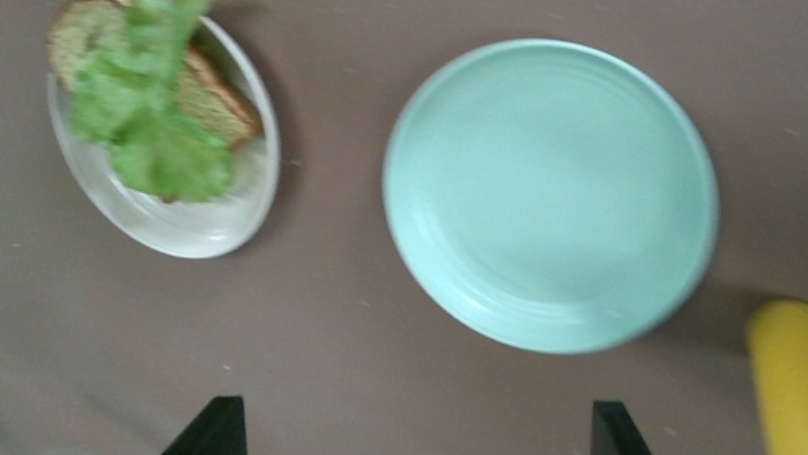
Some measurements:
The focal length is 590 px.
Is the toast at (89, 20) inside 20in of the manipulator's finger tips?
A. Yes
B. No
A
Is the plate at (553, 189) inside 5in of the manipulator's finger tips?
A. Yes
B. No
B
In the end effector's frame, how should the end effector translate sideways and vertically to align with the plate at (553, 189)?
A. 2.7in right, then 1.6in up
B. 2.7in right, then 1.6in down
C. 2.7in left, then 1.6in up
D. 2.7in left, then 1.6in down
A
